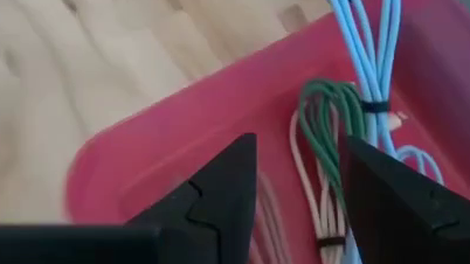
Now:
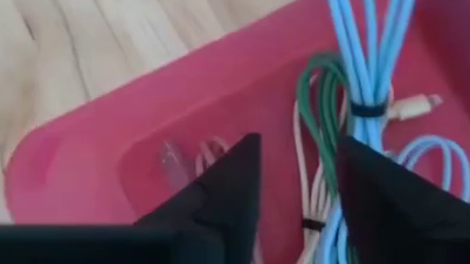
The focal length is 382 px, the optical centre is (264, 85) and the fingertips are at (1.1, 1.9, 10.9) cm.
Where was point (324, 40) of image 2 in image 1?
[316, 68]
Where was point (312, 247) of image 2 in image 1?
out of view
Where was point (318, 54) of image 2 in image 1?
[312, 80]
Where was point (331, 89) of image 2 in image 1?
[325, 110]
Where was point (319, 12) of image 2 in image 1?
[314, 42]
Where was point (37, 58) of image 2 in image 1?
[21, 96]
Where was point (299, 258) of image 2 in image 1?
out of view
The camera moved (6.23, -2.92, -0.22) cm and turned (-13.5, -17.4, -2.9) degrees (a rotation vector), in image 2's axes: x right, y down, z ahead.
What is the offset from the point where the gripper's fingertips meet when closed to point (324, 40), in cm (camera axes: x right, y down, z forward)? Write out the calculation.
Match in image 1: (316, 68)
Lens distortion: small
With the camera's turn undone = (316, 68) rotated by (13.5, 17.4, 2.9) degrees = (452, -26)
Disparity in x = 452 − 324 = 128 px
Pixels from centre = 452 − 264 = 188 px
Depth = (focal length × move right − pixels from centre × move ahead) / disparity = (382 × 6.23 − 188 × (-0.22)) / 128 = (2379.86 − (-41.36)) / 128 = 2421.22 / 128 = 18.9 cm
Right of the camera = (x − centre x) × depth / focal length = (324 − 264) × 18.9 / 382 = 3.0 cm
Down from the camera = (y − centre y) × depth / focal length = (40 − 85) × 18.9 / 382 = -2.2 cm
Offset = (right, down, depth) − fingertips = (3.0, -2.2, 18.9) − (1.1, 1.9, 10.9) = (1.9, -4.1, 8.0) cm
Would closing now pinch that exact spot? no
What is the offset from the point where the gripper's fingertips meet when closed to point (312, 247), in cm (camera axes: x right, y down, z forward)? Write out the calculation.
Match in image 1: out of view, so can't triangulate
Estimated depth ≈ 17.2 cm
Right of the camera = (x − centre x) × depth / focal length = (312 − 264) × 17.2 / 382 = 2.2 cm
Down from the camera = (y − centre y) × depth / focal length = (247 − 85) × 17.2 / 382 = 7.3 cm
Offset = (right, down, depth) − fingertips = (2.2, 7.3, 17.2) − (1.1, 1.9, 10.9) = (1.1, 5.4, 6.3) cm
Would closing now pinch that exact spot? no
